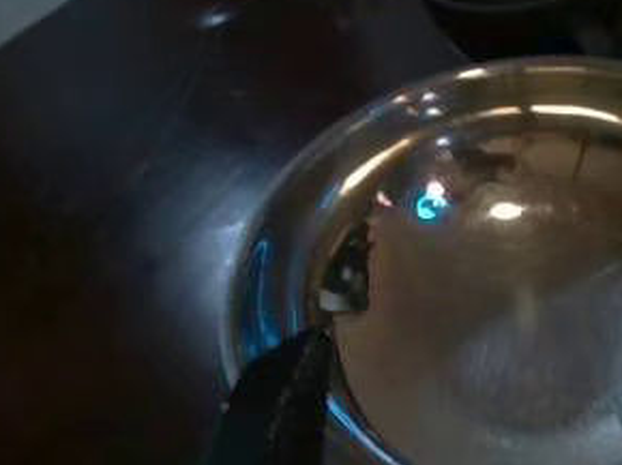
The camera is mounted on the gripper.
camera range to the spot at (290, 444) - 0.088 meters
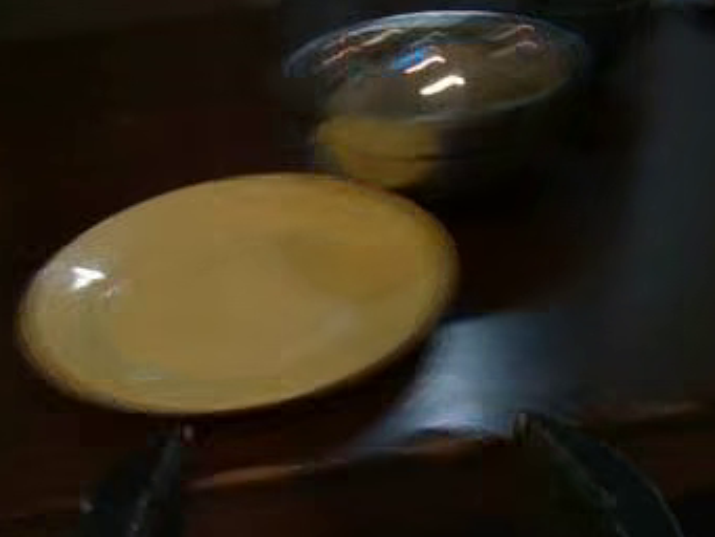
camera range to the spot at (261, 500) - 0.316 meters
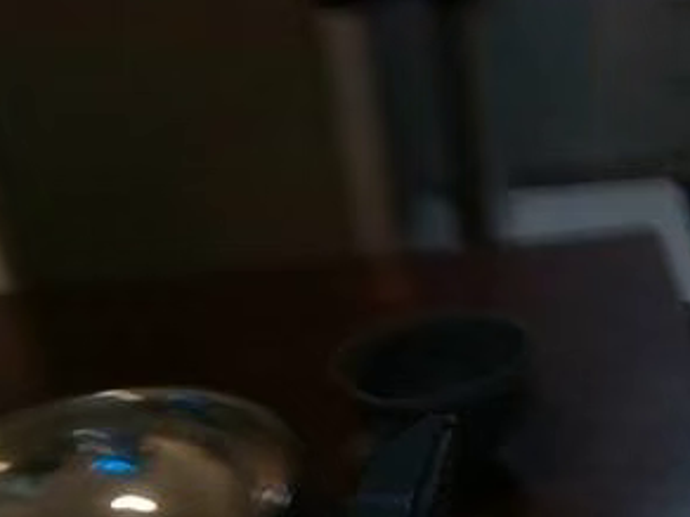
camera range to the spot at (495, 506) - 0.427 meters
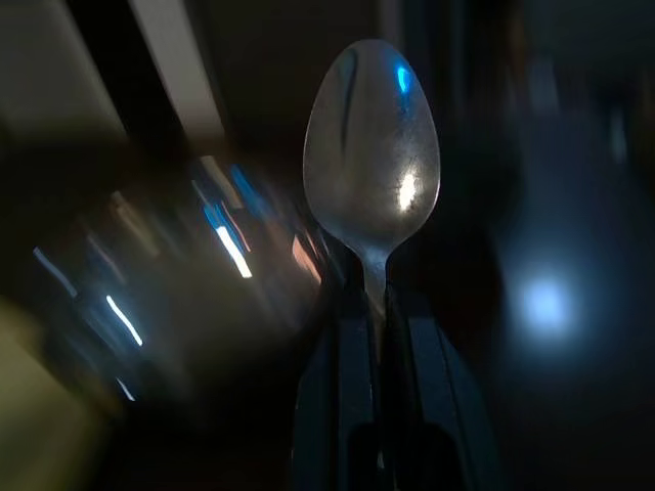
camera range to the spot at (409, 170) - 0.117 meters
